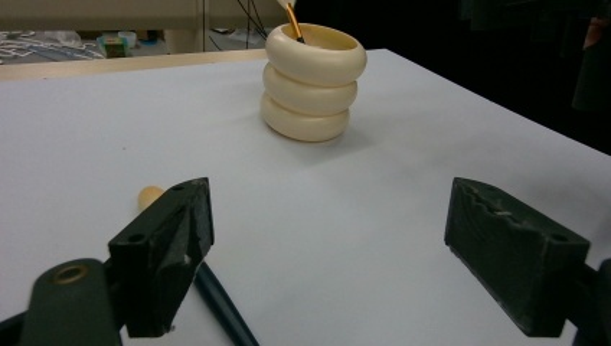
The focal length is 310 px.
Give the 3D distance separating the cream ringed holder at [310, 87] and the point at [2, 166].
25.9 cm.

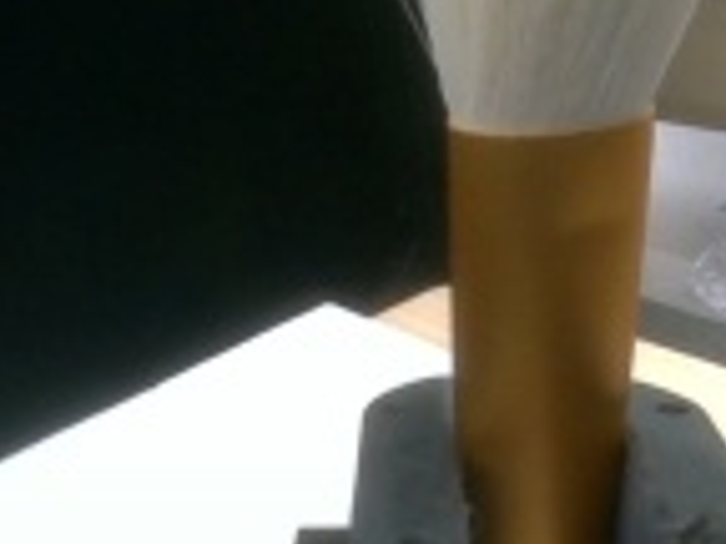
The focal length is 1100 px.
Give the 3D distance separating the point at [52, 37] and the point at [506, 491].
105.6 cm.

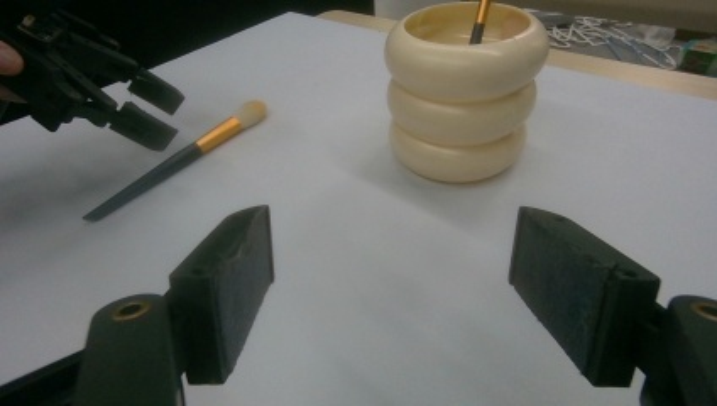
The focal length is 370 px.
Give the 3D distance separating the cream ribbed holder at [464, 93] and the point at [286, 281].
15.5 cm.

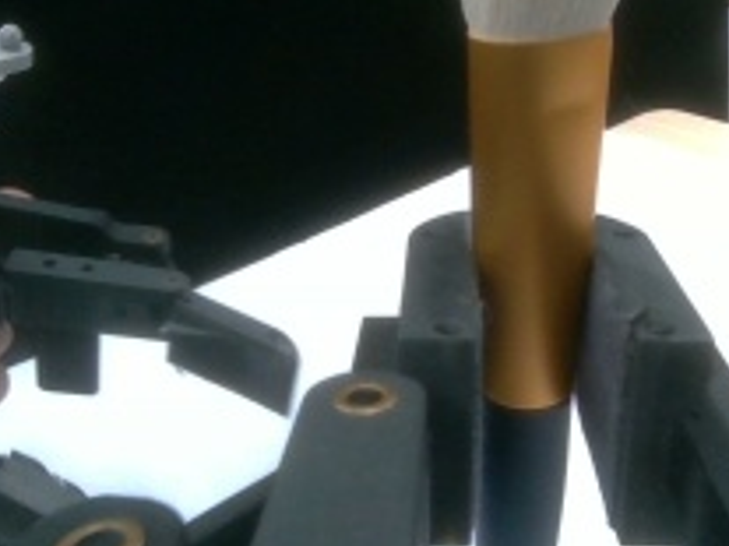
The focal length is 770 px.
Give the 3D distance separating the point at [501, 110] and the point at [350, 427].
3.6 cm.

